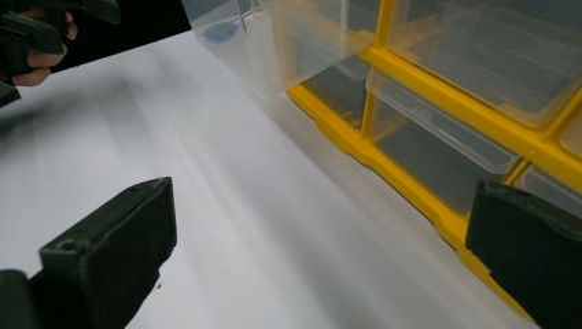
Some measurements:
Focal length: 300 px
Estimate the distance between the camera and the spot at pixel column 185, row 199. I need it in cm. Format: JSON Answer: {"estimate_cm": 29.4}
What's the camera's distance to the spot at pixel column 194, row 251? I need it in cm. Format: JSON Answer: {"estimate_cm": 25.7}
Roughly how far is the spot at pixel column 419, row 70 from the spot at pixel column 185, row 199 in the actual scene? I need it in cm. Format: JSON Answer: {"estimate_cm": 23.3}
Need depth of the spot at pixel column 478, row 89 from the camera. I need it in cm. Format: JSON Answer: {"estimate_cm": 17.7}
